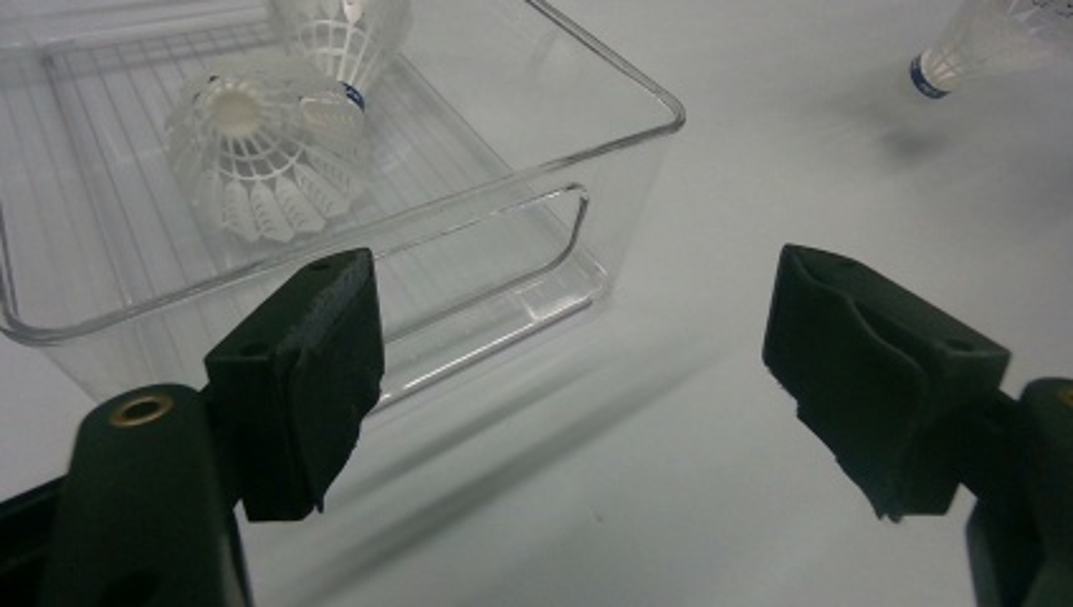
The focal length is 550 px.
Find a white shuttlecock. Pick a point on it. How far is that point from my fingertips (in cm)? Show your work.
Where the fingertips would meet: at (561, 280), depth ≈ 10.8 cm
White shuttlecock: at (266, 120), depth ≈ 21.5 cm
Ahead = object depth - fingertip depth = 21.5 - 10.8 = 10.7 cm
Right of the fingertips ≈ -11.1 cm
Down from the fingertips ≈ -6.8 cm
Straight-line distance = √(ahead² + right² + down²) = √(10.7² + (-11.1)² + (-6.8)²) = 16.9 cm
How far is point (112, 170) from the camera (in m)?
0.219
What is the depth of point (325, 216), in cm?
21.4
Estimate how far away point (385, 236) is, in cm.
11.4
